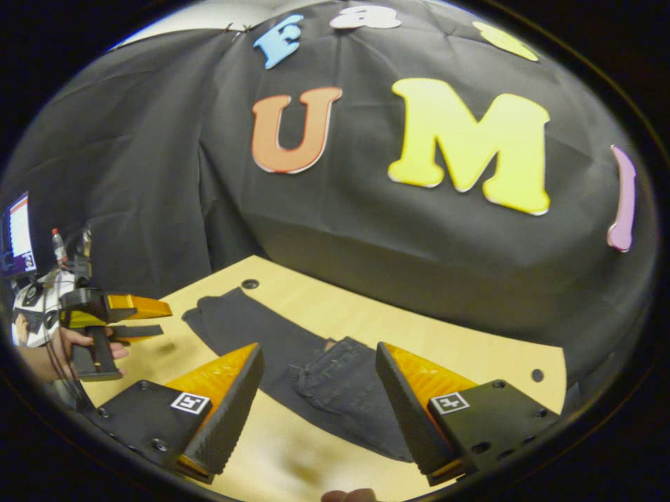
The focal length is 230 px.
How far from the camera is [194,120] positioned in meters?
0.467

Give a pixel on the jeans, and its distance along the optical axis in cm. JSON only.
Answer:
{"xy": [299, 373], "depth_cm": 29.4}

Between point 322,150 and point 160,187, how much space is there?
55.5 cm

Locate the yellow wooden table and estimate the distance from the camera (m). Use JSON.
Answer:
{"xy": [431, 335], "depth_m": 0.449}

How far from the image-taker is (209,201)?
0.581 meters

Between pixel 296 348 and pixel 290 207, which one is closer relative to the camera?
pixel 296 348

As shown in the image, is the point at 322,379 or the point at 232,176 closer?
the point at 322,379

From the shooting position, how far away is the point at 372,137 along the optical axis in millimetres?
448

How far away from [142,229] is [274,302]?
0.657 m

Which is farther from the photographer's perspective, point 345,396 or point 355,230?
point 355,230

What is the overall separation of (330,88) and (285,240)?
48.4 centimetres

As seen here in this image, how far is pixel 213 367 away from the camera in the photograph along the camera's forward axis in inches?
3.73

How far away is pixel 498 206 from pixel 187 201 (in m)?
0.817

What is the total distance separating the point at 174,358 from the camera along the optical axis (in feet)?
0.951

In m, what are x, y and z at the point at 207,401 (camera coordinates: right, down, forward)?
(-0.050, 0.068, 0.059)

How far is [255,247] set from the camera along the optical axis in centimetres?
64.8

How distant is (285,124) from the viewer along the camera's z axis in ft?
1.528

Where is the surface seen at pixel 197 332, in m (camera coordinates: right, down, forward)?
(-0.271, 0.185, 0.359)

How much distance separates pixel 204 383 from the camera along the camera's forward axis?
7.7 cm

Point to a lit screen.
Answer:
(16,237)
